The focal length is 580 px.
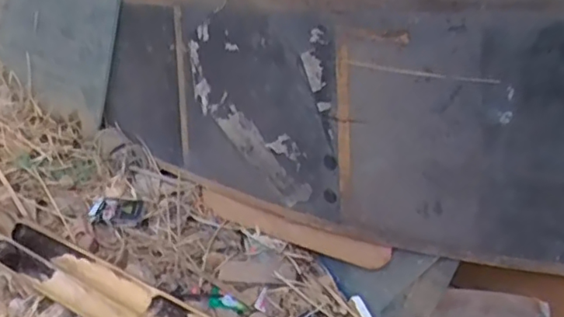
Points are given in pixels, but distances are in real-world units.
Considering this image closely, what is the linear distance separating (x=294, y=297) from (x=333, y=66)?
1.355 ft

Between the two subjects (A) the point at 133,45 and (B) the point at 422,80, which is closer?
(B) the point at 422,80

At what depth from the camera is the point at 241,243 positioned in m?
1.146

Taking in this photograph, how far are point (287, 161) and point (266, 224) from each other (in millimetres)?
168

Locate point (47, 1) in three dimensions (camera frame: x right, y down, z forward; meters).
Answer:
(-0.600, -0.403, 1.497)

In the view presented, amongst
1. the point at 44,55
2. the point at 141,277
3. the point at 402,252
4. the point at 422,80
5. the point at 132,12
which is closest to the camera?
the point at 422,80

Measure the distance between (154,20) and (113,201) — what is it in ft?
1.290

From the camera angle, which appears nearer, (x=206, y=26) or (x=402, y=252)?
(x=402, y=252)

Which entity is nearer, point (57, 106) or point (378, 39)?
point (378, 39)

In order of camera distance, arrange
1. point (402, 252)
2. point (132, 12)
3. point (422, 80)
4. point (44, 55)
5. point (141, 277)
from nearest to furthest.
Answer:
1. point (422, 80)
2. point (402, 252)
3. point (141, 277)
4. point (132, 12)
5. point (44, 55)

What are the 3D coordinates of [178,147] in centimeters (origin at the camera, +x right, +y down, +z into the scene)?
(-23.0, -2.5, 129.4)

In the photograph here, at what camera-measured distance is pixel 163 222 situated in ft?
3.931

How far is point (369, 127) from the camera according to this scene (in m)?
0.893

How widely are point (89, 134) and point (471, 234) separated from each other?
98.8 centimetres

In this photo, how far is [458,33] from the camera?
76.7 cm

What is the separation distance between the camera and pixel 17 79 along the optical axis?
5.302 ft

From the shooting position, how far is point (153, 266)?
110.8cm

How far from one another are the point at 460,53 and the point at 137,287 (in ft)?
2.160

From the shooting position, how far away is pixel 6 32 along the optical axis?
1.620 meters

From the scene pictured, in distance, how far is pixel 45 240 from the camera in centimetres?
111.8

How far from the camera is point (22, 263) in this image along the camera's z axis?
110.5 centimetres

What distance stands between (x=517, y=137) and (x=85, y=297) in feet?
2.482

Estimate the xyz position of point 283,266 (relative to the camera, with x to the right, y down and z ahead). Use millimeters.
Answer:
(4, 198, 1070)
